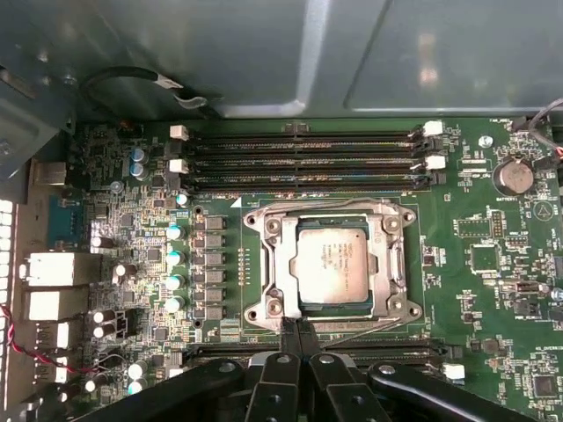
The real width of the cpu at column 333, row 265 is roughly 1.7 in.
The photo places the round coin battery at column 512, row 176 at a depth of 8.3 in.
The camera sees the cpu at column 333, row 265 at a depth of 8.0 in.
